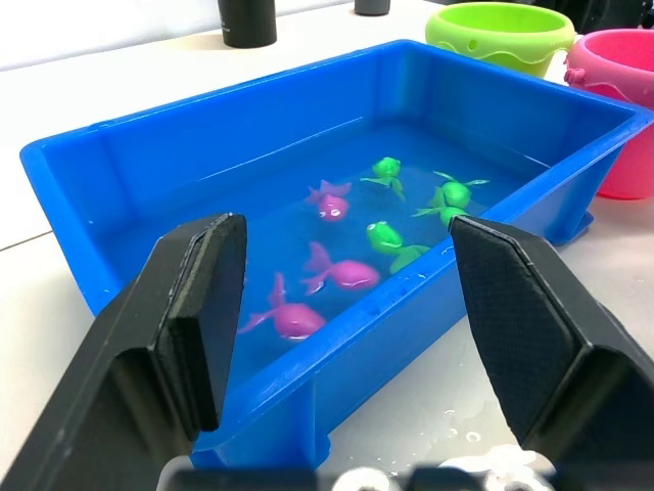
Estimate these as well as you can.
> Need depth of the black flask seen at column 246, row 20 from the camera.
57.1cm.
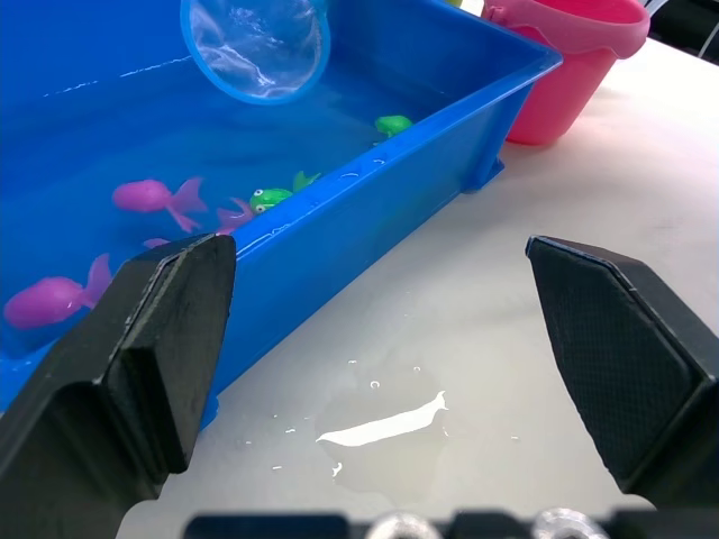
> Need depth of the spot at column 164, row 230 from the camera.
20.7cm.
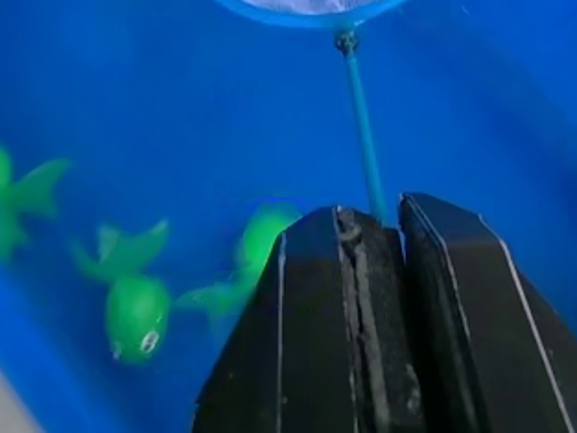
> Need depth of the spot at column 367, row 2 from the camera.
18.1cm.
